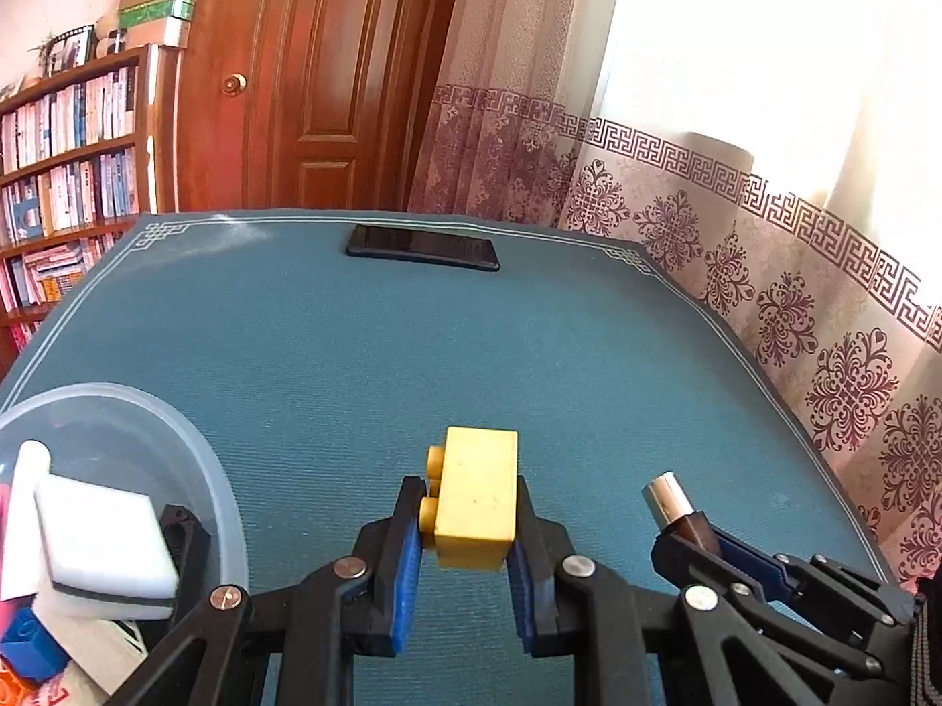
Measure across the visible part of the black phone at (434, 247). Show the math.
Real size ≈ 16.3 cm
Edges: (349, 238), (496, 255)
Size in pixels = sqrt((496 - 349)^2 + (255 - 238)^2) = 148 px
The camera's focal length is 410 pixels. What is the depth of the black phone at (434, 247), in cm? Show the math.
Depth = focal length * real size / size in pixels = 410 * 16.3 / 148 = 45.2 cm
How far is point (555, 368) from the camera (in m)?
0.316
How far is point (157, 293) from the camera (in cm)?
29.9
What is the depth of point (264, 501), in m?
0.185
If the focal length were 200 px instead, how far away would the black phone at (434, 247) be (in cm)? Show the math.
Depth = focal length * real size / size in pixels = 200 * 16.3 / 148 = 22.0 cm
